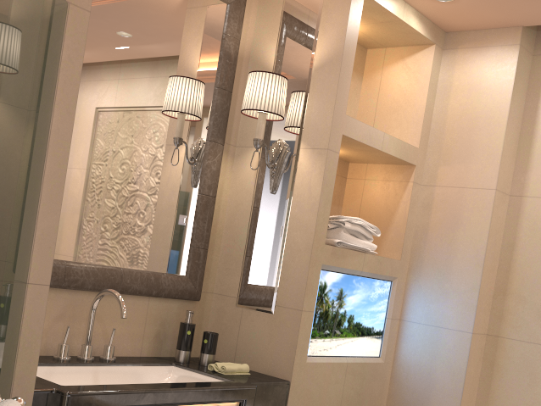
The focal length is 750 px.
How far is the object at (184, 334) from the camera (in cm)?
301.4
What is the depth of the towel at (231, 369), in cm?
293.1
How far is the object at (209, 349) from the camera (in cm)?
302.6
